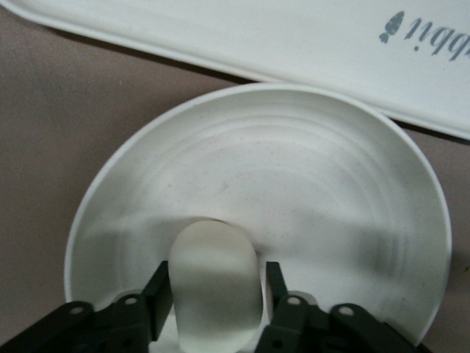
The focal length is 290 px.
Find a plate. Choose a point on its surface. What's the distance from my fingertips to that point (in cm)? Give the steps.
Where the fingertips would meet: at (219, 287), depth ≈ 16.4 cm
Plate: at (335, 195), depth ≈ 15.8 cm
Ahead = object depth − fingertip depth = 15.8 − 16.4 = -0.6 cm
Right of the fingertips ≈ 6.5 cm
Down from the fingertips ≈ -5.4 cm
Total distance = √(ahead² + right² + down²) = √((-0.6)² + 6.5² + (-5.4)²) = 8.5 cm
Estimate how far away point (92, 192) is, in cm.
13.1
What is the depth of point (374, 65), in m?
0.146
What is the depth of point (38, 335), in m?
0.093
